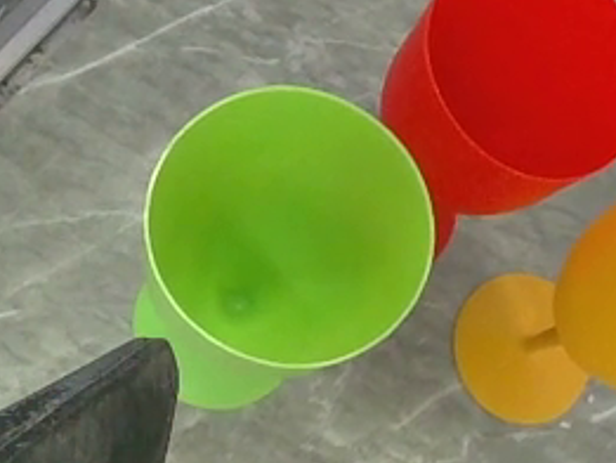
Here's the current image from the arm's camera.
Point x=258, y=301 and point x=147, y=367: which is further from the camera?
A: point x=258, y=301 B: point x=147, y=367
Answer:
A
What distance separates point x=265, y=107 from the camera?
A: 23.2 inches B: 11.0 inches
Answer:
B
Estimate the distance between the camera and point x=534, y=197.
A: 12.0 inches B: 4.2 inches C: 7.1 inches D: 2.5 inches
Answer:
A
Tell me how far into the scene point x=527, y=440 sits, measured from the camera.
A: 10.7 inches B: 6.7 inches C: 4.2 inches D: 17.2 inches
Answer:
D
Find the depth of point x=178, y=79.
A: 17.6 inches B: 76.3 inches C: 36.6 inches D: 8.4 inches
Answer:
A
